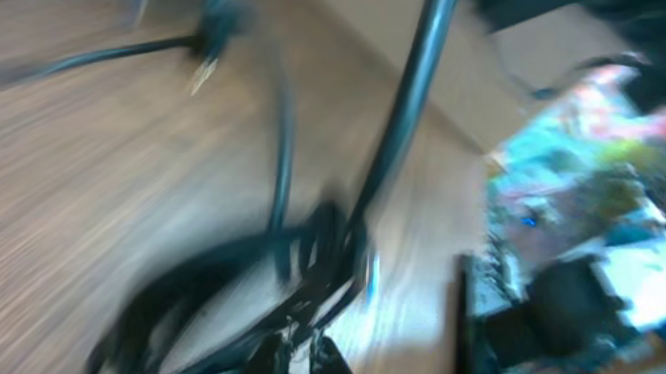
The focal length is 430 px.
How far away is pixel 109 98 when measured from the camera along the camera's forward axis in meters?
0.375

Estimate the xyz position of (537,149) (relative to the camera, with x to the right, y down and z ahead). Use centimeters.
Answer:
(109.7, -20.1, 239.4)

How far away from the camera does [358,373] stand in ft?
1.242

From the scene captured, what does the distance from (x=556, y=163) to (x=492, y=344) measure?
2.188m

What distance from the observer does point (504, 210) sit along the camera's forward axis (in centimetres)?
254.4

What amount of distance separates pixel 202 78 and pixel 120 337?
0.302 meters

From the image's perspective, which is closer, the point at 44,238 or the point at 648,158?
the point at 44,238

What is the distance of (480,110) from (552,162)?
1.730 metres

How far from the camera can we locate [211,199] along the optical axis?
384mm

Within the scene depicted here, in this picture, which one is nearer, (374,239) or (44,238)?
(44,238)

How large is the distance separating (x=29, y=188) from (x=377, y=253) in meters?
0.346

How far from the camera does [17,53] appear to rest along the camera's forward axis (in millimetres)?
340

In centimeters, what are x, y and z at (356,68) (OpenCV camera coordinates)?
(3.9, -20.6, 76.3)

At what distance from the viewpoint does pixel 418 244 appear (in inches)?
22.18

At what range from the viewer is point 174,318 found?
29.7 centimetres

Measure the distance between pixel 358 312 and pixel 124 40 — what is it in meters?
0.363

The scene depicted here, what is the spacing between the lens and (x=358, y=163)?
58.6 centimetres

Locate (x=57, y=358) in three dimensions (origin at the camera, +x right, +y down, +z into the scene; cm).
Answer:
(-16.2, 10.1, 23.7)

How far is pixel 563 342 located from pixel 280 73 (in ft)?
1.489

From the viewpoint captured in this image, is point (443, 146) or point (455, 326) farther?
point (443, 146)

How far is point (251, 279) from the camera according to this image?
362mm

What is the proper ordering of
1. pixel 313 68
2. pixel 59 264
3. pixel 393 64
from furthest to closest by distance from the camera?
1. pixel 393 64
2. pixel 313 68
3. pixel 59 264

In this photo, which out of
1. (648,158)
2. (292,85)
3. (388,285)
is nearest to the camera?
(388,285)
